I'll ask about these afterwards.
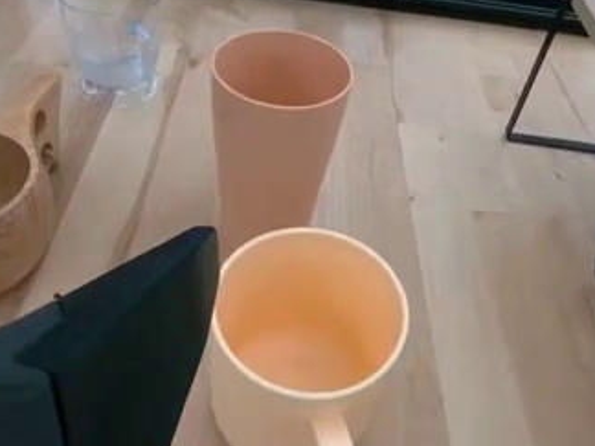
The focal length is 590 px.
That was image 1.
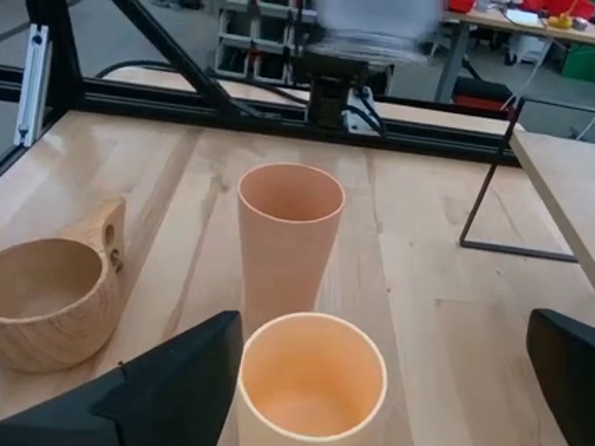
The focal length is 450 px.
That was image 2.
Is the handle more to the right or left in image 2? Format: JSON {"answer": "left"}
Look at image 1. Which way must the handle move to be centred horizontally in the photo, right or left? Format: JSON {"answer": "right"}
